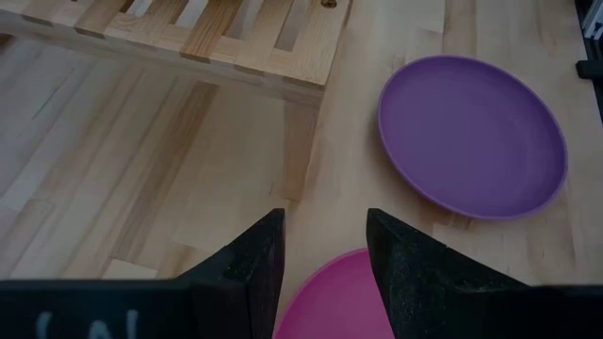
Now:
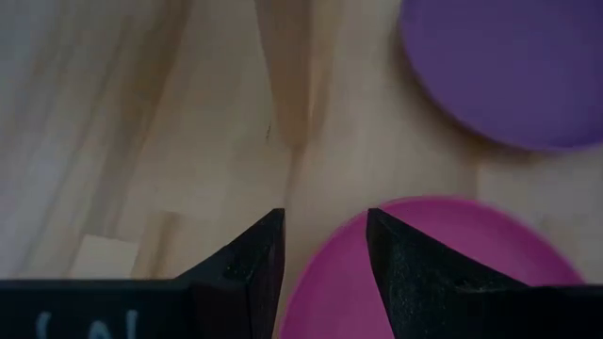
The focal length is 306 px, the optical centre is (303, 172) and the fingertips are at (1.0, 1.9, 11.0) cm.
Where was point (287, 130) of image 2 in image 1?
[288, 188]
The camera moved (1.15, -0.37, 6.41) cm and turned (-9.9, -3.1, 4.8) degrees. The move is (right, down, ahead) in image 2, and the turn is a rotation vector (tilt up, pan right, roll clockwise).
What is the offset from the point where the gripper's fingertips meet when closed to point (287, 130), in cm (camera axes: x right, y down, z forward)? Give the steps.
In image 1: (288, 188)
Lens distortion: small
Without the rotation = (288, 188) rotated by (9.9, 3.1, -4.8) degrees = (304, 136)
Shift in x = 304 - 287 = 17 px
Pixels from centre = 304 - 303 = 1 px
Depth = (focal length · move right - pixels from centre · move ahead) / shift = (306 · 1.15 - 1 · 6.41) / 17 = (351.9 - 6.41) / 17 = 345.49 / 17 = 20.3 cm
Right of the camera = (x - centre x) · depth / focal length = (287 - 303) · 20.3 / 306 = -1.1 cm
Down from the camera = (y - centre y) · depth / focal length = (130 - 172) · 20.3 / 306 = -2.8 cm
Offset = (right, down, depth) - fingertips = (-1.1, -2.8, 20.3) - (1.0, 1.9, 11.0) = (-2.1, -4.7, 9.3) cm
If I closed now, would that point be between the fingertips? no
